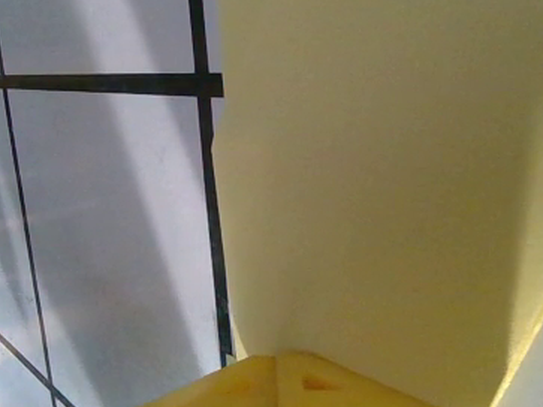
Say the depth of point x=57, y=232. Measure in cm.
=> approx. 16.3 centimetres
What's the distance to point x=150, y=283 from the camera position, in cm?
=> approx. 12.8 centimetres
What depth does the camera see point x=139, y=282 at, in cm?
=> approx. 13.1 centimetres
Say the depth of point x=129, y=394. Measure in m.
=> approx. 0.149 metres
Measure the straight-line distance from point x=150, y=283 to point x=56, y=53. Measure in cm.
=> approx. 6.0 centimetres
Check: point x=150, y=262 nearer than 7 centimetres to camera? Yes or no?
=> no
